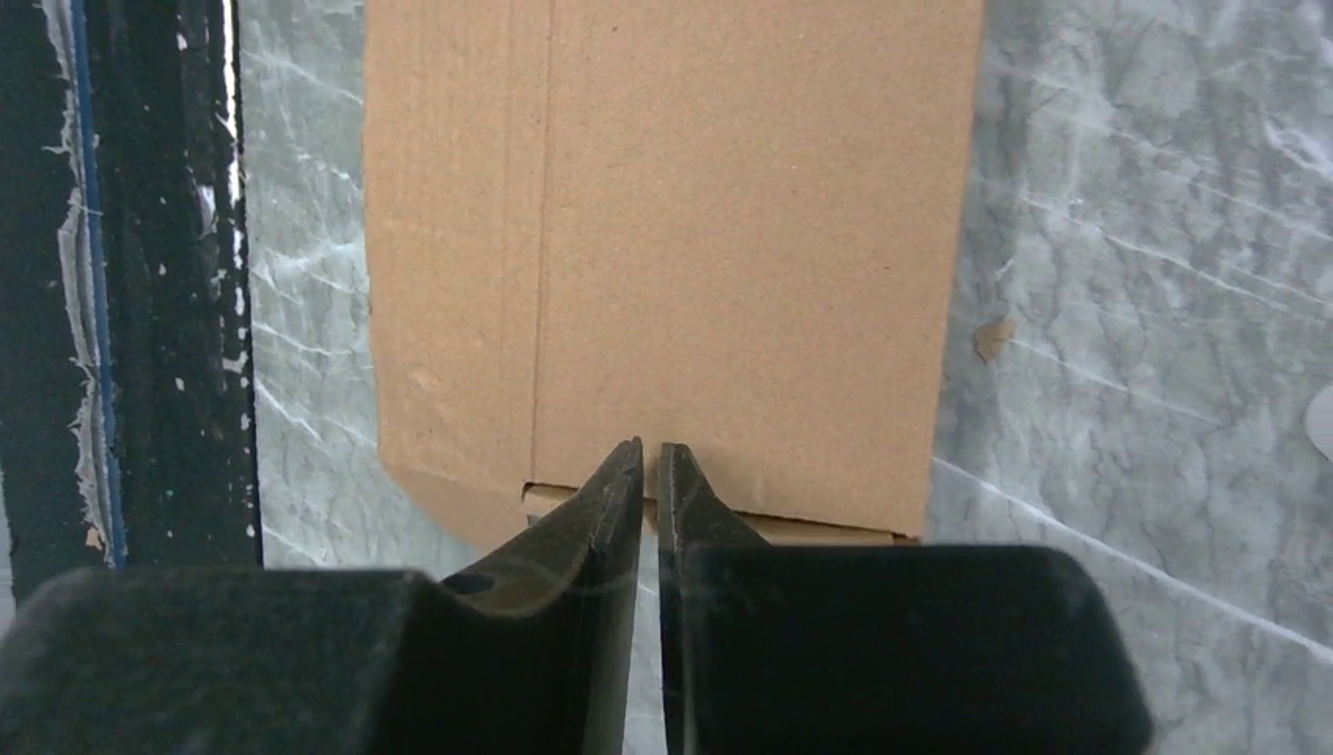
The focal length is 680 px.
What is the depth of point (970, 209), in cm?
18.3
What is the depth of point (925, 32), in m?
0.135
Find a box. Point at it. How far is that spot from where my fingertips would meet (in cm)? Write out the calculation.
Where the fingertips would meet: at (652, 460), depth ≈ 14.9 cm
Box: at (668, 172), depth ≈ 14.9 cm
Ahead = object depth − fingertip depth = 14.9 − 14.9 = 0.0 cm
Right of the fingertips ≈ 0.4 cm
Down from the fingertips ≈ -6.3 cm
Straight-line distance = √(ahead² + right² + down²) = √(0.0² + 0.4² + (-6.3)²) = 6.3 cm
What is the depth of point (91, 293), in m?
0.246
